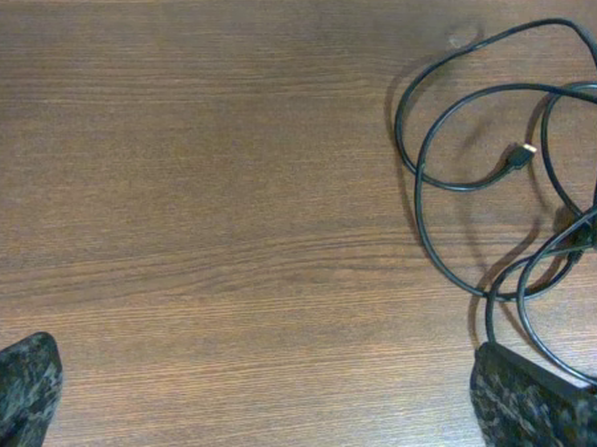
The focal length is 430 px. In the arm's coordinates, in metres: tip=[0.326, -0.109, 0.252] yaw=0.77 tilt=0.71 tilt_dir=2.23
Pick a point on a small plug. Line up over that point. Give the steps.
Small plug: pixel (520, 155)
Spot straight below the gripper: (243, 331)
Offset right in the picture: about 0.256 m
Offset up in the picture: about 0.160 m
Picture right, in the arm's axes = (cos(yaw), sin(yaw)) = (cos(0.77), sin(0.77)) = (0.718, 0.696)
Picture up, in the arm's axes = (-sin(yaw), cos(yaw)) = (-0.696, 0.718)
Move = offset right * picture right + offset up * picture up = 0.256 * (0.718, 0.696) + 0.160 * (-0.696, 0.718) = (0.072, 0.293) m
Goal = tip + move = (0.326, -0.109) + (0.072, 0.293) = (0.398, 0.184) m
Distance to move = sqrt(0.072^2 + 0.293^2) = 0.302 m
Lined up before moving (within 0.02 m)? 0.302 >= 0.02, so no
